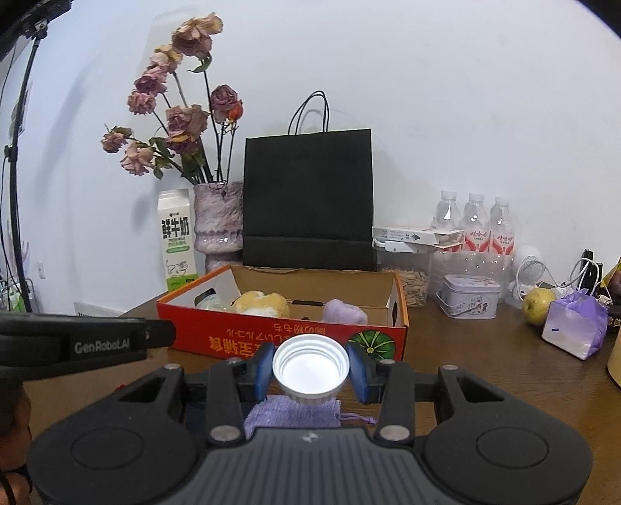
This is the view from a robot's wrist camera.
<question>What's the depth of the spot at pixel (548, 369) in this frame, in centimetres? Just the number.</question>
<answer>28.7</answer>
<question>What is the depth separation between the white cap at (309, 367) and the spot at pixel (352, 268), the farther of the two, in centimetres? Just the number.</question>
<answer>39.4</answer>
<question>how about the spot at pixel (67, 303), is it farther than 200 centimeters from the camera</question>
<answer>no</answer>
<question>I'd like the distance from the camera to the spot at pixel (466, 168). Answer in centimetres. Just the number.</question>
<answer>52.4</answer>
<question>Let me check the distance from the spot at pixel (67, 303) to the white cap at (309, 367). Answer in centimetres. Just the number.</question>
<answer>145.1</answer>
